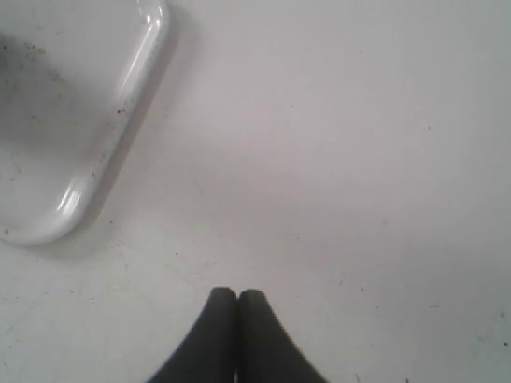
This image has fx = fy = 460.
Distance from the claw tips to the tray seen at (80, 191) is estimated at 199 mm.
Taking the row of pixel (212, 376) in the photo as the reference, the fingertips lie above it.
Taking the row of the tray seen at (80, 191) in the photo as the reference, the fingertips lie below it.
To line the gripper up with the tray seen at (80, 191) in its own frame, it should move 96 mm left and 21 mm down.
